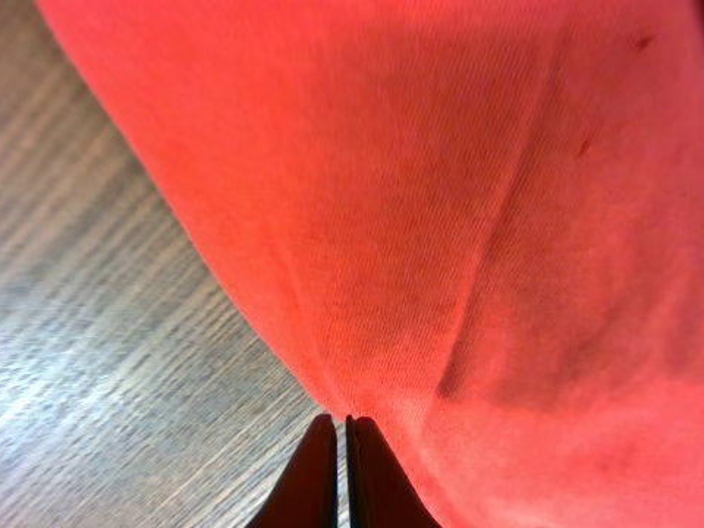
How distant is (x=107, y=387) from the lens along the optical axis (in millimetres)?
121

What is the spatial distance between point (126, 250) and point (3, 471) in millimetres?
71

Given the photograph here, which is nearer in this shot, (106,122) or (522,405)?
(106,122)

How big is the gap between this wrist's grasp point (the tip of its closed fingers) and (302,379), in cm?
3.2

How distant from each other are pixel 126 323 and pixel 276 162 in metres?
0.054

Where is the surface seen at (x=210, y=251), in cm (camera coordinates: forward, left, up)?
(11.4, 3.4, 0.3)

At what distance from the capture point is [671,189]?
11.6 centimetres

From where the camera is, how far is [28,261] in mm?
111

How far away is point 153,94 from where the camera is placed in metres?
0.104

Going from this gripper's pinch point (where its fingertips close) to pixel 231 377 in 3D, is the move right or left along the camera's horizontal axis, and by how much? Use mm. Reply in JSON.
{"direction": "left", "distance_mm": 31}

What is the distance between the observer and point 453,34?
0.103m

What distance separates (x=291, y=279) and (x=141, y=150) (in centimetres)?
4.5

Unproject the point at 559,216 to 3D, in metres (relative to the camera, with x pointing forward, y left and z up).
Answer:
(0.116, -0.051, 0.012)

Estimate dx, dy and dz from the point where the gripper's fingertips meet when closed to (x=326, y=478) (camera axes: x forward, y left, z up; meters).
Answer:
(-0.028, 0.003, 0.004)

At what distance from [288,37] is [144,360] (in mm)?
85

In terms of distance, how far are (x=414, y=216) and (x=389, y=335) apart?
0.031m

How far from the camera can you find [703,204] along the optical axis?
118 mm

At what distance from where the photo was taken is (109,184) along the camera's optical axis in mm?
108

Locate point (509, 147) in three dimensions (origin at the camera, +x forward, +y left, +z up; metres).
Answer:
(0.111, -0.037, 0.027)

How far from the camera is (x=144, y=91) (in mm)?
103

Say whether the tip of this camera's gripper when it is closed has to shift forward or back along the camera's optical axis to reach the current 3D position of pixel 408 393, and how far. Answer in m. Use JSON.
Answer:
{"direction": "forward", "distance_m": 0.030}

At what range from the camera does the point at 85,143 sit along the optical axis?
0.105 meters

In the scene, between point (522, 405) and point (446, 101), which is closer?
point (446, 101)

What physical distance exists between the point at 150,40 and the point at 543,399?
13.0 centimetres
